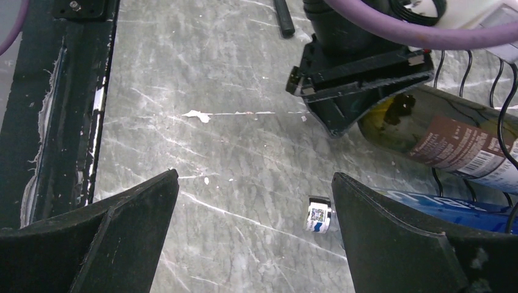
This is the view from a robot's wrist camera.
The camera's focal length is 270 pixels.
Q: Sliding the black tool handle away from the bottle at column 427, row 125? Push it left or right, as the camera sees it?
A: Left
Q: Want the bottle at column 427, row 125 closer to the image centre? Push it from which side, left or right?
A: Right
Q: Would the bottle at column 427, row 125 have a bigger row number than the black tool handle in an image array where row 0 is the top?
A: Yes
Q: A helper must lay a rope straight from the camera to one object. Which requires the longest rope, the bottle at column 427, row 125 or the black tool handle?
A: The black tool handle
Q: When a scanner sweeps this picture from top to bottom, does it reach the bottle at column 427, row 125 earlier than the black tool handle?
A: No
